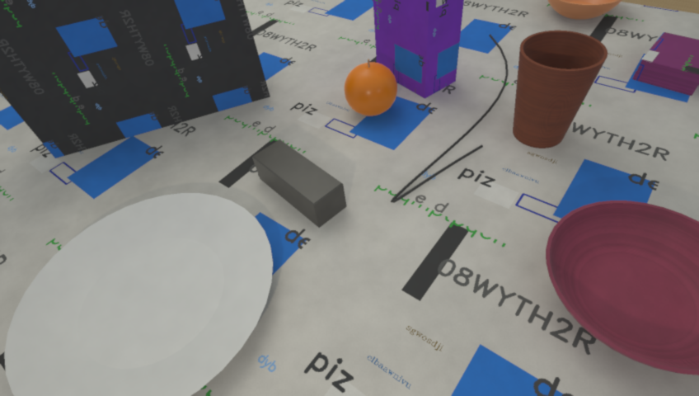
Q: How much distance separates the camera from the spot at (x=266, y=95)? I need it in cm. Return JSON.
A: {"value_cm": 58.6}
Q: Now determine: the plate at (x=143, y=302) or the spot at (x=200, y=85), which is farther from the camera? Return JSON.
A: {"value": "spot at (x=200, y=85)"}
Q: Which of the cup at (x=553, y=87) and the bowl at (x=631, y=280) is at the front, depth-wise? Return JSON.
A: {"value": "bowl"}
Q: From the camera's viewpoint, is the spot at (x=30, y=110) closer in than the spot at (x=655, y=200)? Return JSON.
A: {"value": false}
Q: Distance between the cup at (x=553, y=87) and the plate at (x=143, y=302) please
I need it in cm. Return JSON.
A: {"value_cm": 43.6}
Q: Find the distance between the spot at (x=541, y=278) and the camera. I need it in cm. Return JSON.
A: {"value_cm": 35.7}
